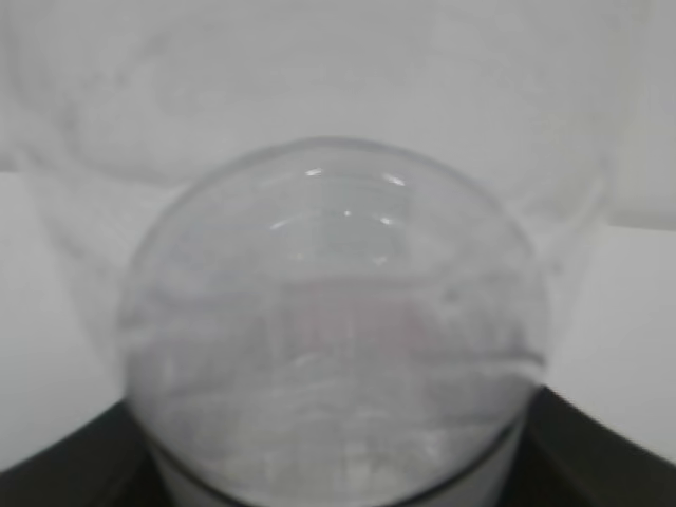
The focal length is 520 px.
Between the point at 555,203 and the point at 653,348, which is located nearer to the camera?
the point at 653,348

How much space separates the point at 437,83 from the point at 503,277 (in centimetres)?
11.1

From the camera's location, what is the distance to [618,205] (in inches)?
12.05

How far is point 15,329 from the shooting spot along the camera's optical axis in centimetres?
25.6

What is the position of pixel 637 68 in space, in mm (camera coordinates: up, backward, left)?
(83, -260, -148)

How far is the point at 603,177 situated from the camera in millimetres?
299

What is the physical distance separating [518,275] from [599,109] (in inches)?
3.90

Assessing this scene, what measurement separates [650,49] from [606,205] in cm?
9.1

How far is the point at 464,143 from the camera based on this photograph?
30.4cm

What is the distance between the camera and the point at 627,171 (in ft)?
0.961

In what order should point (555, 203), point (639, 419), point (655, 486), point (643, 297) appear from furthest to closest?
point (555, 203)
point (643, 297)
point (639, 419)
point (655, 486)

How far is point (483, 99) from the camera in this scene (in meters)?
0.287

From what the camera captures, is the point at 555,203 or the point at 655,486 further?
the point at 555,203

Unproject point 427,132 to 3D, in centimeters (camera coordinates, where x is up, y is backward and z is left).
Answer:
(6.0, -30.5, -5.1)

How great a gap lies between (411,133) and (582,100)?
92mm

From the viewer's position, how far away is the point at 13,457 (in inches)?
7.75

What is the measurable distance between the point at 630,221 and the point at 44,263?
1.121 feet

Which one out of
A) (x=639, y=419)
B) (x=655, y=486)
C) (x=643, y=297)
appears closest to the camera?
(x=655, y=486)

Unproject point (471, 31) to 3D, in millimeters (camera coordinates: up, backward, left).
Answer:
(104, -268, -67)

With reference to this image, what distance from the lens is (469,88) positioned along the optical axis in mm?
285

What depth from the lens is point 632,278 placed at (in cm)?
25.9

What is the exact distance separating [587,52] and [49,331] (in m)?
0.299

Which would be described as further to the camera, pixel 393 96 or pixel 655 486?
pixel 393 96
